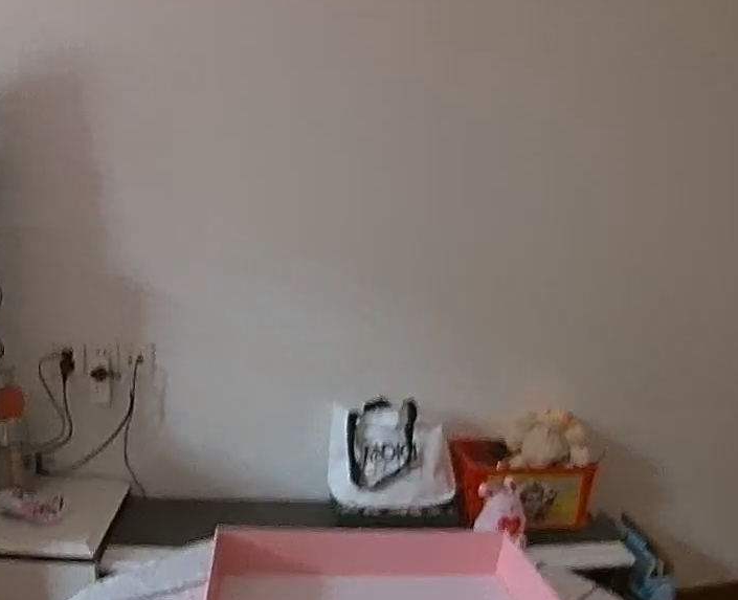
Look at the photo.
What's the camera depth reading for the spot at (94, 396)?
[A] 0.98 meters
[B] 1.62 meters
B
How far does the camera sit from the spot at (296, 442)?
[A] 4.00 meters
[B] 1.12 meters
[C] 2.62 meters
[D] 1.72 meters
D
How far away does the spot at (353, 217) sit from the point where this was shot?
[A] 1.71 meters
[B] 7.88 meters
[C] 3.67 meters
A
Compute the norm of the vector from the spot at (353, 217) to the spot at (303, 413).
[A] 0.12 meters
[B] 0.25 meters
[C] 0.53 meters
C
